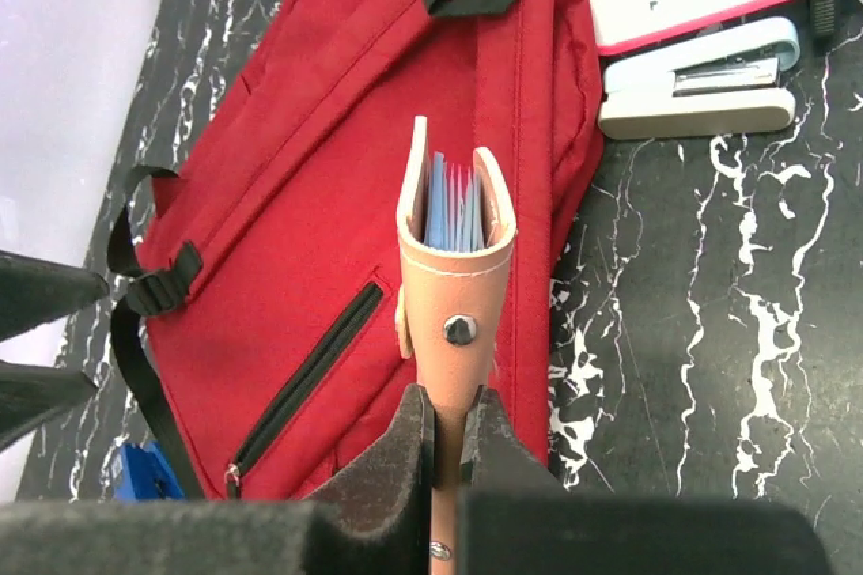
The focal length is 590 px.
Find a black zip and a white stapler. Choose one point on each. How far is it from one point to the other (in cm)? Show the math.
Black zip: pixel (352, 320), depth ≈ 34.4 cm
White stapler: pixel (692, 89), depth ≈ 32.3 cm
Gap across the image ≈ 23.0 cm
Depth gap = 34.4 − 32.3 = 2.1 cm
Total distance = √(gap across the image² + depth gap²) = √(23.0² + 2.1²) = 23.1 cm
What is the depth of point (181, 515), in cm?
3.4
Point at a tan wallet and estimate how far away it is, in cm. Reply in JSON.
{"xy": [451, 292], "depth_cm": 11.0}
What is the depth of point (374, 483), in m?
0.085
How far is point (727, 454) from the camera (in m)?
0.298
